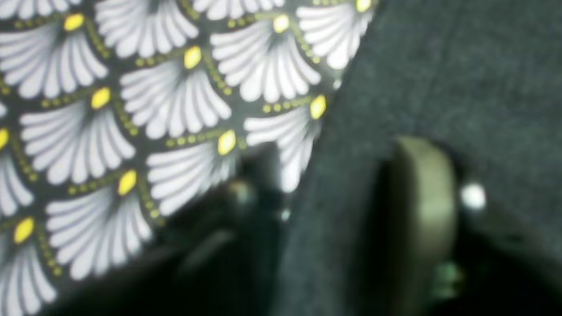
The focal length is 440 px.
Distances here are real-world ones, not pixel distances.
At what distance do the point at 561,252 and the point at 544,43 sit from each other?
0.064 m

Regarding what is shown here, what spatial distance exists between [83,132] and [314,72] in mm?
65

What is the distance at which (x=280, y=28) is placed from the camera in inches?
5.32

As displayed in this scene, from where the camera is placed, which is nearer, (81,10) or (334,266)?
(334,266)

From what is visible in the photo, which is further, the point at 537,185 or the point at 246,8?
the point at 246,8

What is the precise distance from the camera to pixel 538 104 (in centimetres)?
12.1

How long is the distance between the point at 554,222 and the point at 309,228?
67 millimetres

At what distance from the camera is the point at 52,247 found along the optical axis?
0.118 m

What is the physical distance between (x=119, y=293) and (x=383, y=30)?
0.103m

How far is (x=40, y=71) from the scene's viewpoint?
0.444 ft

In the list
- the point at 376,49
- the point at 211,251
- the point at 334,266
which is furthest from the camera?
the point at 376,49

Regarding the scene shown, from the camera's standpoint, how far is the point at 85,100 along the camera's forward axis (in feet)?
0.430

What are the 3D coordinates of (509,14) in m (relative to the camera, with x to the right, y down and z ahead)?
(0.071, -0.045, 0.132)

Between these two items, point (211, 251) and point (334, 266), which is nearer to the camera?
point (211, 251)

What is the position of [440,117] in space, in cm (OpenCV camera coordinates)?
(4.5, -1.1, 12.2)

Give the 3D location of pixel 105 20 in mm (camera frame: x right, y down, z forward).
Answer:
(-50, -39, 140)

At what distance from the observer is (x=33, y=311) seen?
0.370ft

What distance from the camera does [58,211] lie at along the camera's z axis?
12.1 cm

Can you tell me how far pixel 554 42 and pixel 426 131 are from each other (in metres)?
0.052

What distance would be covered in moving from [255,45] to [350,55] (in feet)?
0.092

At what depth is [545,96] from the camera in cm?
12.2

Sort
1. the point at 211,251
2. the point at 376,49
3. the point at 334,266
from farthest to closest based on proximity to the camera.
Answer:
the point at 376,49, the point at 334,266, the point at 211,251

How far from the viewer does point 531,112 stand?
121 millimetres
